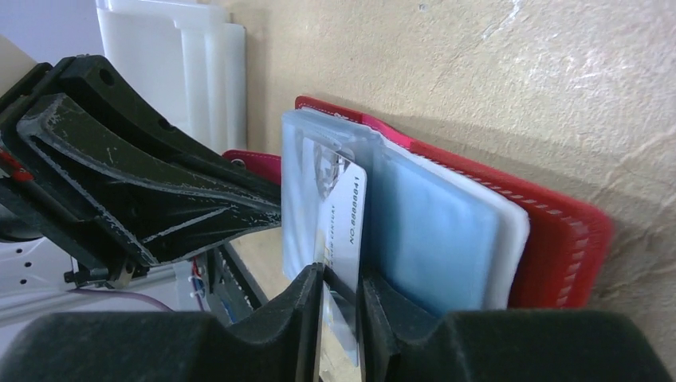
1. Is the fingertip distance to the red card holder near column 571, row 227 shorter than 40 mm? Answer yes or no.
no
